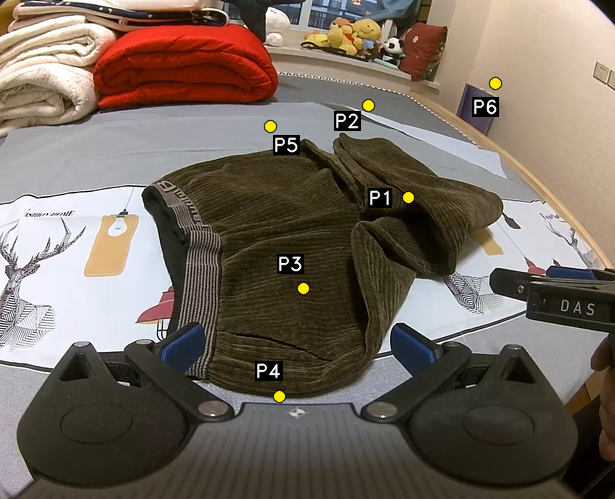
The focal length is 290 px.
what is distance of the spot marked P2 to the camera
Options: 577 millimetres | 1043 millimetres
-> 1043 millimetres
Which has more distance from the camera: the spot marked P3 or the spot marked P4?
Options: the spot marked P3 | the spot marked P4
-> the spot marked P3
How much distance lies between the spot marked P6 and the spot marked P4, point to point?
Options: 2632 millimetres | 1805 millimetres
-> 1805 millimetres
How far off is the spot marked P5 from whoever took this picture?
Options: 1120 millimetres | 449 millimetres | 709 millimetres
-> 709 millimetres
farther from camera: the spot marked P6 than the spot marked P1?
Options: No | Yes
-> Yes
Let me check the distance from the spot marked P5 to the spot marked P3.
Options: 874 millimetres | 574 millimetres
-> 574 millimetres
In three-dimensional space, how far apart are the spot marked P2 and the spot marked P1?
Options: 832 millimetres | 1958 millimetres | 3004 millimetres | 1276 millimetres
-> 832 millimetres
